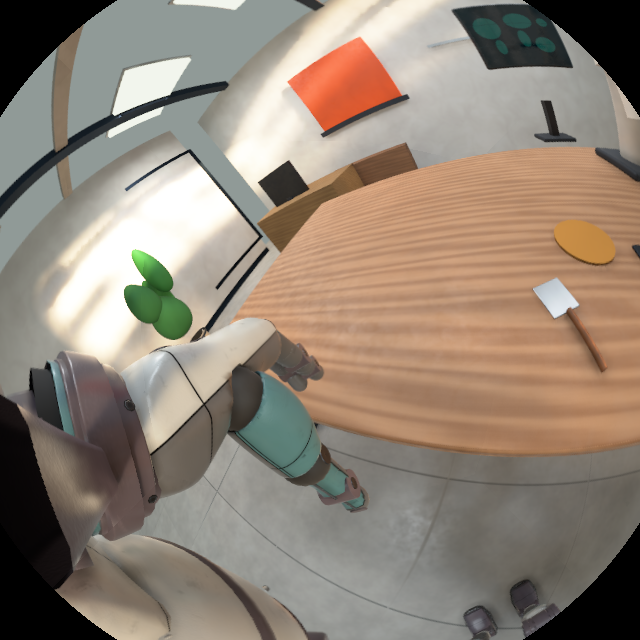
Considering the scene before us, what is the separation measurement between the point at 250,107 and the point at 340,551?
5.32 metres

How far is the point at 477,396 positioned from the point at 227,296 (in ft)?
12.65

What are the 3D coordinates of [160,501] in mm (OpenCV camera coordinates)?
(-1665, 1895, 1420)

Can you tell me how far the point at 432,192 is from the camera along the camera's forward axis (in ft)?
2.71

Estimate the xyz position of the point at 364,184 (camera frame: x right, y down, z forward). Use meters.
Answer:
(0.638, -1.944, 2.839)

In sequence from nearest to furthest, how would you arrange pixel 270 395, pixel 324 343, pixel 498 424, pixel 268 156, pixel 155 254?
pixel 270 395 < pixel 498 424 < pixel 324 343 < pixel 155 254 < pixel 268 156

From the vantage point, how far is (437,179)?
893 mm

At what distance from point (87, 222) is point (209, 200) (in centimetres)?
216.0

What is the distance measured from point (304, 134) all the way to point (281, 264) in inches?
127.84

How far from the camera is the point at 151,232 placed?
259.8 cm

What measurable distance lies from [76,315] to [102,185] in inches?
76.11

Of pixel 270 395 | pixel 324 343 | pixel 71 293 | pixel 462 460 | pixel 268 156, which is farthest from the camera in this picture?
pixel 268 156

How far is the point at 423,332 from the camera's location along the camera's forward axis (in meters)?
0.44

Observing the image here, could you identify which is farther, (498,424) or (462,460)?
(462,460)

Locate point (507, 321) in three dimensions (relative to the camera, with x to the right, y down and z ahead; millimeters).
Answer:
(362, 3, 337)

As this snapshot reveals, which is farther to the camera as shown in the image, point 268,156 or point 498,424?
point 268,156

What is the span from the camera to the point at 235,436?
87 millimetres

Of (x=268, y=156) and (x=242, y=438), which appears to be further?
(x=268, y=156)

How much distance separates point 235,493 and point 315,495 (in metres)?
0.66

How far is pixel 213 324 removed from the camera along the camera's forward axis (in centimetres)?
343.2

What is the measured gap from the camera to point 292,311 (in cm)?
78.7

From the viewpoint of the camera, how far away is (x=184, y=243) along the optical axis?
9.980 feet

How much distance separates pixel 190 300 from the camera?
3143 mm
